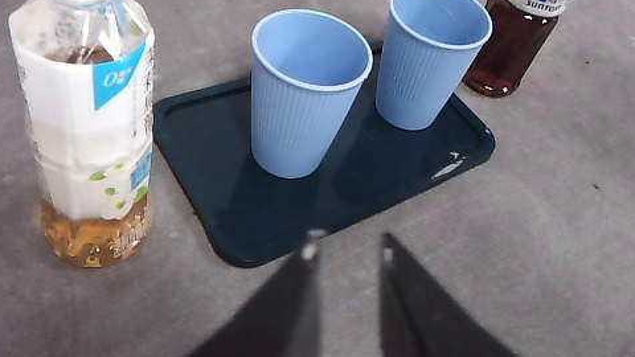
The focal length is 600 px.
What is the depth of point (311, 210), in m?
0.444
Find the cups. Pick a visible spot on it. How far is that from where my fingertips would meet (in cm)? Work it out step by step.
Where the fingertips would meet: pixel (356, 253), depth ≈ 12.3 cm
Cups: pixel (304, 102), depth ≈ 39.0 cm
Forward = object depth - fingertip depth = 39.0 - 12.3 = 26.7 cm
Right of the fingertips ≈ -3.1 cm
Down from the fingertips ≈ -3.4 cm
Distance = √(forward² + right² + down²) = √(26.7² + (-3.1)² + (-3.4)²) = 27.1 cm
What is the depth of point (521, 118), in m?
0.579
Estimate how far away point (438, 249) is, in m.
0.451
